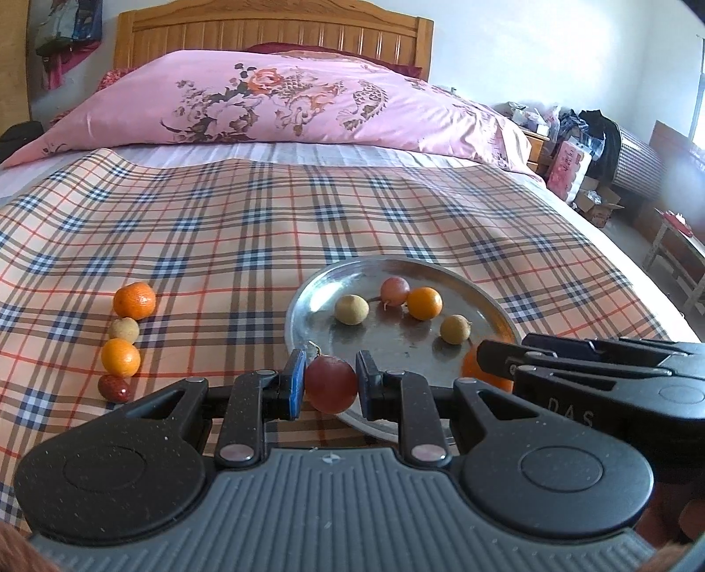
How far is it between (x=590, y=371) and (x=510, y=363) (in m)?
0.051

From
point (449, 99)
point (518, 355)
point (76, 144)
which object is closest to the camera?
point (518, 355)

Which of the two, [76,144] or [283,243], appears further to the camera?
[76,144]

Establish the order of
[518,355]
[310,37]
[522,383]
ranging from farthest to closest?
[310,37]
[518,355]
[522,383]

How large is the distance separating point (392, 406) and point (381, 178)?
1.693ft

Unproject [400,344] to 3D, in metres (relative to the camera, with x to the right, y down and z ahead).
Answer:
(0.059, 0.060, 0.290)

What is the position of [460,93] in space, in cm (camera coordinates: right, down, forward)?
(85.5, -126.9, 187.9)

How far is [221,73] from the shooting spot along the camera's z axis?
692 mm

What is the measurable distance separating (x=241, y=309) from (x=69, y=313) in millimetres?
197

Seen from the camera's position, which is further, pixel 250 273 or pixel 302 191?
pixel 302 191

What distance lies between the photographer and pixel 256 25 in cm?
145.1

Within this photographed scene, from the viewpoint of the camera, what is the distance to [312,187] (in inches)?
19.90

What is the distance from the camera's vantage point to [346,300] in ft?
0.959

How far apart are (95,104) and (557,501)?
3.285 ft

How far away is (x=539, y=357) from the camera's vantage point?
12.3 centimetres

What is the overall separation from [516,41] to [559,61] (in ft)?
1.626

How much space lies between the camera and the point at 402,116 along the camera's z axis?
0.839m

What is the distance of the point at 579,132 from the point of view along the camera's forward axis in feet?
5.982

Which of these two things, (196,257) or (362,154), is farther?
(362,154)

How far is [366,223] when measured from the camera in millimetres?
438

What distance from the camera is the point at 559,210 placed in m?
0.729

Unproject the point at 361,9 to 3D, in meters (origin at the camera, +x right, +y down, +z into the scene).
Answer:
(0.153, -1.629, 1.481)

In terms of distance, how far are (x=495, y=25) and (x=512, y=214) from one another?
7.118ft
